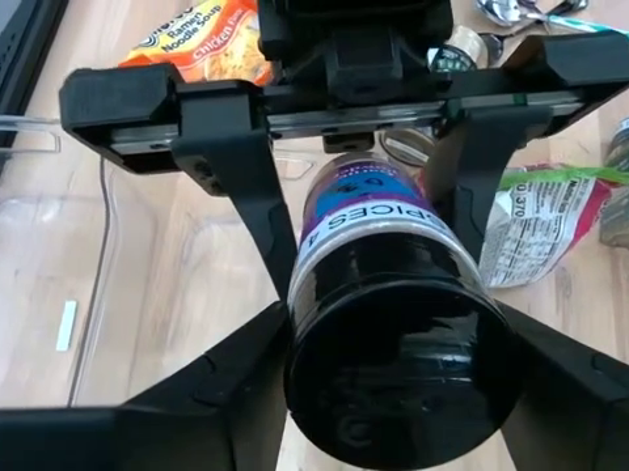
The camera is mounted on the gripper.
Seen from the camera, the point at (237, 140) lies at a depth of 0.12 m.
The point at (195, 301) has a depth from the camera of 0.35 m.
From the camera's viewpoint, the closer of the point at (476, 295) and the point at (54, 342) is the point at (476, 295).
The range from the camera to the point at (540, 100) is 0.13 m.
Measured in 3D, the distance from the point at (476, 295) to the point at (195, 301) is 0.30 m.
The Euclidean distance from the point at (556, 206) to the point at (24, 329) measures 0.40 m.
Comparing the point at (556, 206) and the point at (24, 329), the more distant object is the point at (24, 329).
